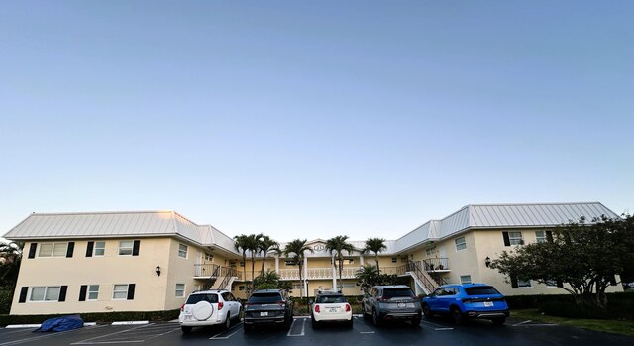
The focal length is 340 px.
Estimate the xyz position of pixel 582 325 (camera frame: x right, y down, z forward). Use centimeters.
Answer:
(995, 571, 1259)

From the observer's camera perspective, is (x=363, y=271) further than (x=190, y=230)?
Yes

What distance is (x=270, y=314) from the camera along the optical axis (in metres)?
13.5

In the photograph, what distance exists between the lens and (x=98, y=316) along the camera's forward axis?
67.1 ft

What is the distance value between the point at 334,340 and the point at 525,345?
571cm

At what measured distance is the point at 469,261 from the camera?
2347 cm

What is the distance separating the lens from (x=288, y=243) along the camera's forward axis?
34250 millimetres

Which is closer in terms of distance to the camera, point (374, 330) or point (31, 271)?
point (374, 330)

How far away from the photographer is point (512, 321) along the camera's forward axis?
14922 millimetres

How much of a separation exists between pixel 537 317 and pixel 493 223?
7853mm

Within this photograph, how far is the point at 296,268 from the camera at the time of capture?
123ft

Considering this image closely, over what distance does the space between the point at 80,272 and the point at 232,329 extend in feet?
45.5

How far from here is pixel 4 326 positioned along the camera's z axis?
20281 mm

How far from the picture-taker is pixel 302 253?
113 ft

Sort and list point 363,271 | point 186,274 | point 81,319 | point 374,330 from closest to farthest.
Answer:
1. point 374,330
2. point 81,319
3. point 186,274
4. point 363,271

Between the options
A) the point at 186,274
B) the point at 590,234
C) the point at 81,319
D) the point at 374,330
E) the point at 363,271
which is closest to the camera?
the point at 374,330

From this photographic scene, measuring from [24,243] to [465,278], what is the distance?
101 feet

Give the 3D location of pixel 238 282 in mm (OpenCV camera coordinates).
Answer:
(-8467, 11715, 36188)

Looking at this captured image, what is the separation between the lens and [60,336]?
15320mm

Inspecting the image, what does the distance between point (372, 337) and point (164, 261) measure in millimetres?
15870

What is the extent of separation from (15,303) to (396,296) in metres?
24.0

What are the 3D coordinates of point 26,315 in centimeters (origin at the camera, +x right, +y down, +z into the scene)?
(-1779, 873, 2059)

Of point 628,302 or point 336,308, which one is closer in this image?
point 336,308
